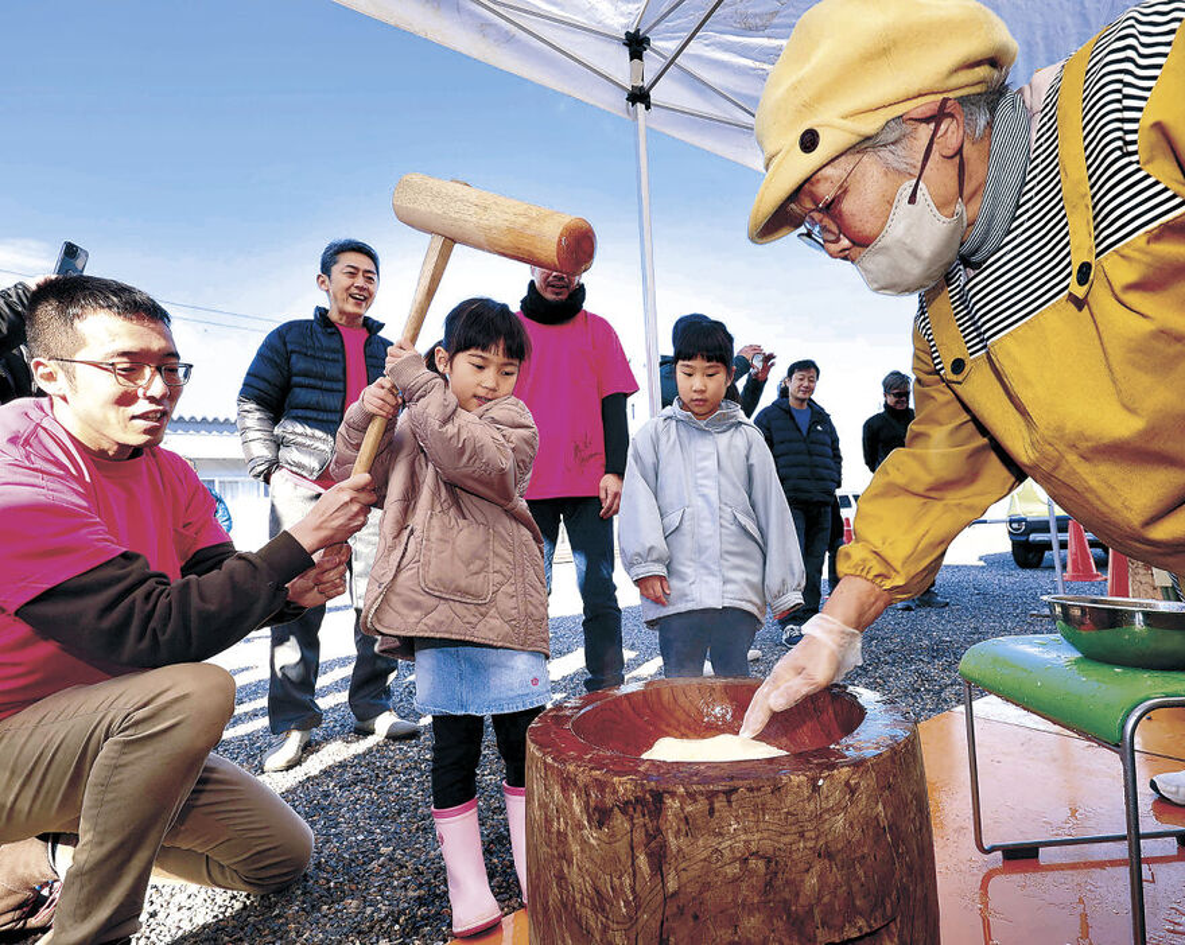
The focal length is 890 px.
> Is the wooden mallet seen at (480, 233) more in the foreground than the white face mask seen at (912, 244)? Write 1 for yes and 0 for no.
0
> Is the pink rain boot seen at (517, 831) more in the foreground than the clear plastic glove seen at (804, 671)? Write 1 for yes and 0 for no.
0
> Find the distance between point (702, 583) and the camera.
Estimated at 2057mm.
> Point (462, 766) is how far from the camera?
The camera is 1483mm from point (462, 766).
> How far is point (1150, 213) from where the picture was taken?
Close to 826mm.
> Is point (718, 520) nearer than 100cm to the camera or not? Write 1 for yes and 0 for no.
0
